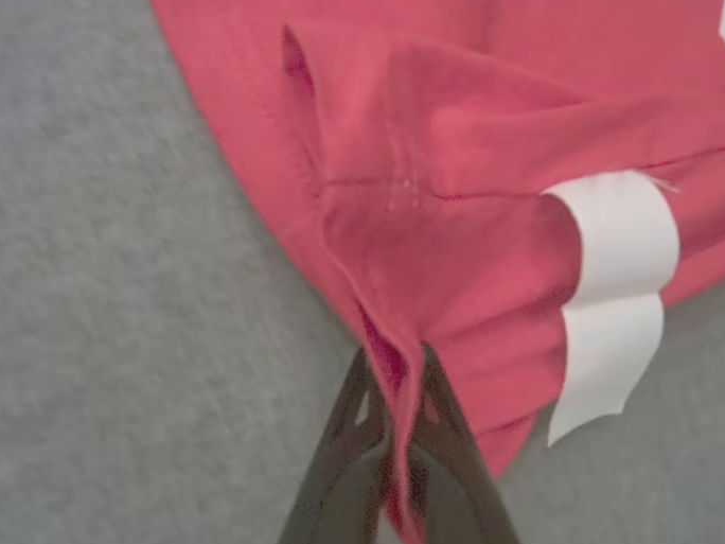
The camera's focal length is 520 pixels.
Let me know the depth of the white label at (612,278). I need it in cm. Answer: 10.9
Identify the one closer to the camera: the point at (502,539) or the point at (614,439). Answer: point at (502,539)
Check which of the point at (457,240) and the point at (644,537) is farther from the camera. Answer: point at (644,537)
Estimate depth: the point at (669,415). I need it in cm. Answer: 13.6
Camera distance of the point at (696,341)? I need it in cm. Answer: 13.9
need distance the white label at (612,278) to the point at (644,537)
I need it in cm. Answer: 8.2
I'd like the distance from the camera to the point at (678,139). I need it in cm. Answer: 12.4
